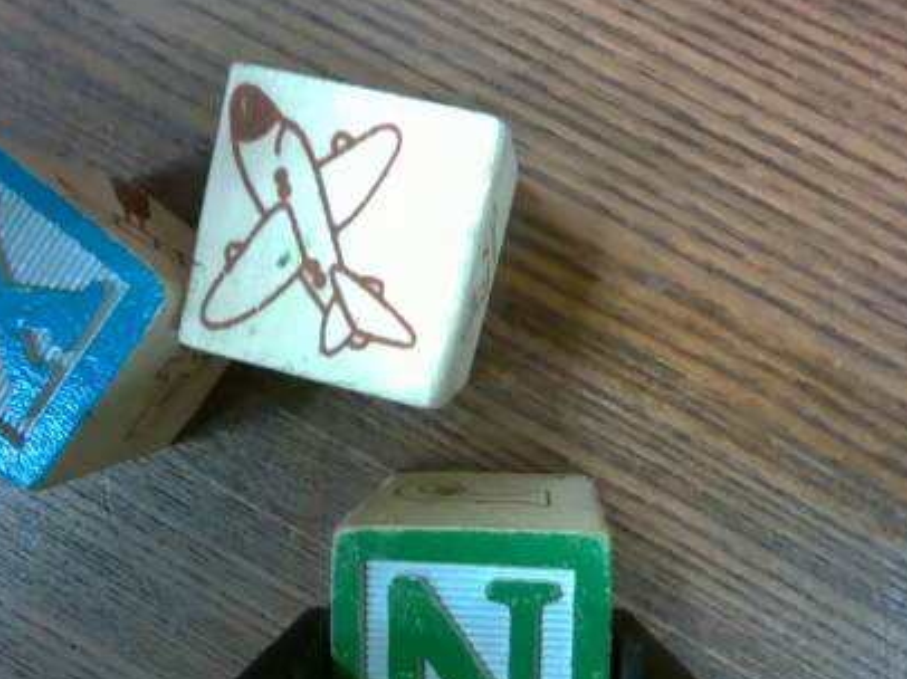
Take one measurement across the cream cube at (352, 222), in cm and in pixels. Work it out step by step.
Physical size: about 3.0 cm
Opposite edges: (318, 381), (381, 91)
Size in pixels = sqrt((381 - 318)^2 + (381 - 91)^2) = 297 px
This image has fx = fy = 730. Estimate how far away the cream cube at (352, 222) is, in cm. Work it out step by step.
Distance from the camera = focal length * physical size / size in pixels = 730 * 3.0 / 297 = 7.4 cm
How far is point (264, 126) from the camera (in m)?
0.074
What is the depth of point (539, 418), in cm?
10.4
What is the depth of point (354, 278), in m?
0.074
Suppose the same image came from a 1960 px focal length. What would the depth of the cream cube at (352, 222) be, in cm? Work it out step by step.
Distance from the camera = focal length * physical size / size in pixels = 1960 * 3.0 / 297 = 19.8 cm
